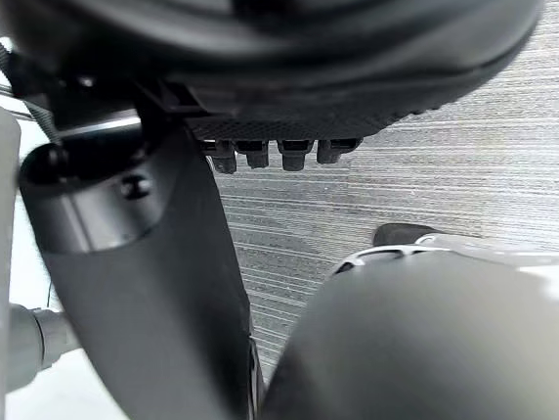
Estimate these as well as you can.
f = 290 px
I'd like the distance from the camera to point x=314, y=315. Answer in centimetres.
Maybe 12.2 centimetres.
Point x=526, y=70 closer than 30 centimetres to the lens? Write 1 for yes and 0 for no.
0
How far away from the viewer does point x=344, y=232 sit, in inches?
I'd say 24.9 inches.
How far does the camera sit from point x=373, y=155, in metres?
Its depth is about 0.613 metres.
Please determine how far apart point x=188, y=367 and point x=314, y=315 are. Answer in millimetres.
approx 70 millimetres
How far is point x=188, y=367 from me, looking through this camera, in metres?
Depth: 0.061 metres.
